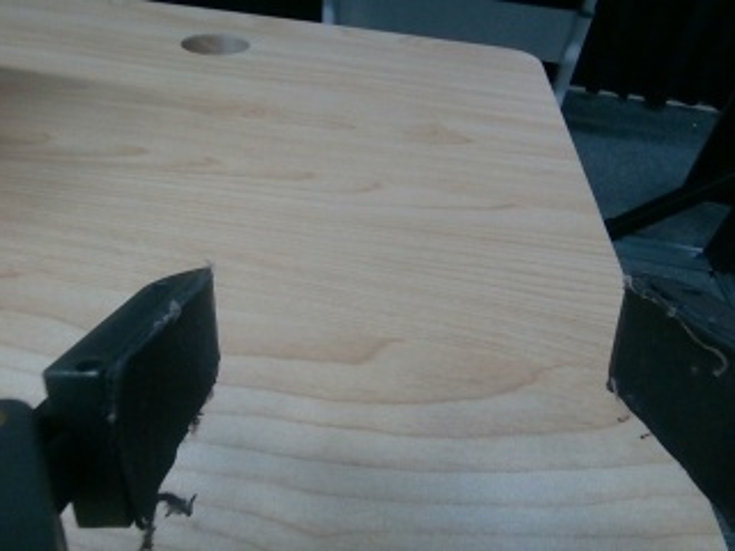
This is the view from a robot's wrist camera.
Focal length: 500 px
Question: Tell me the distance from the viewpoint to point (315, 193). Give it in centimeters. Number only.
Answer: 23.2

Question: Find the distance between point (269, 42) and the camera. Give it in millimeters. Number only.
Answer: 381

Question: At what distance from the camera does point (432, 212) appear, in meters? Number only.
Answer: 0.230

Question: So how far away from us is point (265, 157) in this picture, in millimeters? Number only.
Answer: 252

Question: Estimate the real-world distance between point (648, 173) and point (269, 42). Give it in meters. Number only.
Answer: 1.465

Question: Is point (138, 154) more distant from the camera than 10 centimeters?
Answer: yes

